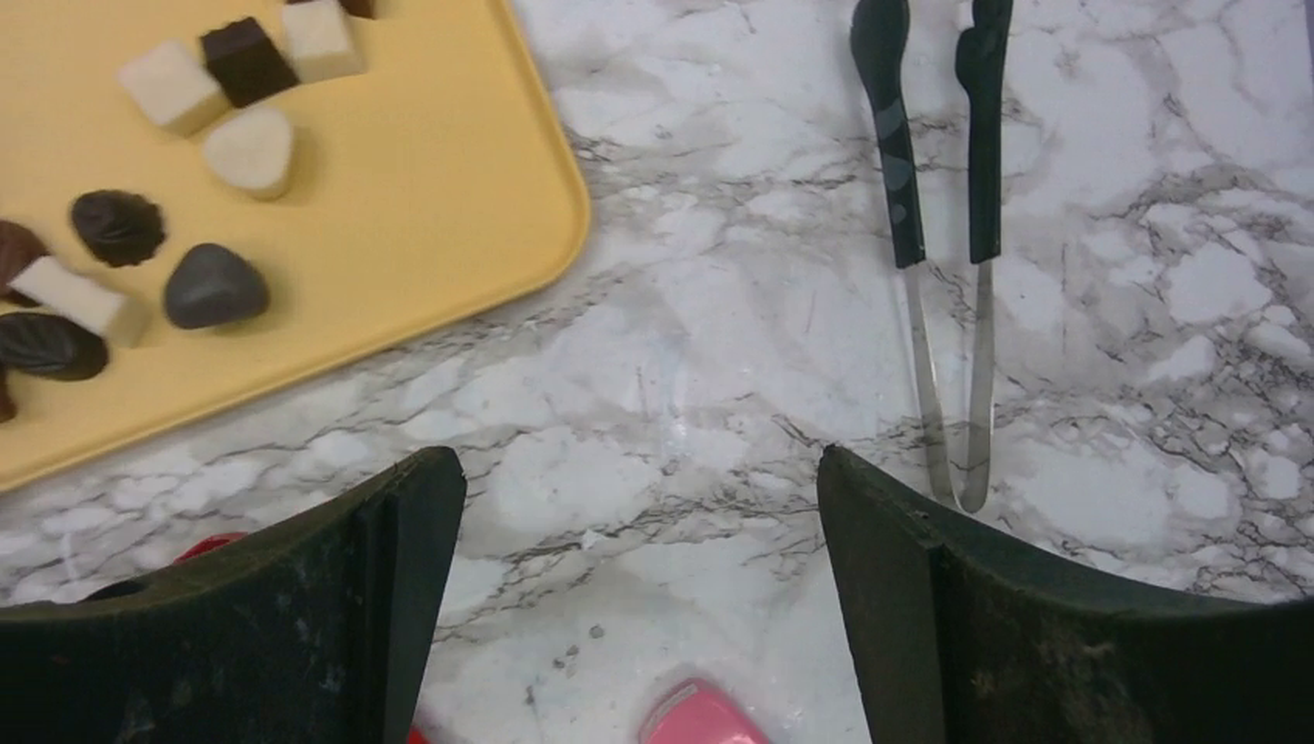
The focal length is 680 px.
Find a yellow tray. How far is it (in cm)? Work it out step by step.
Location: (426, 223)
Edge pixels: (50, 245), (580, 245)
Size in the image = 580 - 50 = 530 px
True size ≈ 20.5 cm
Depth = focal length * true size / size in the image = 680 * 20.5 / 530 = 26.3 cm
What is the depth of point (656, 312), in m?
0.291
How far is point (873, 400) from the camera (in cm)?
29.9
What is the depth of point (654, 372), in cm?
28.7
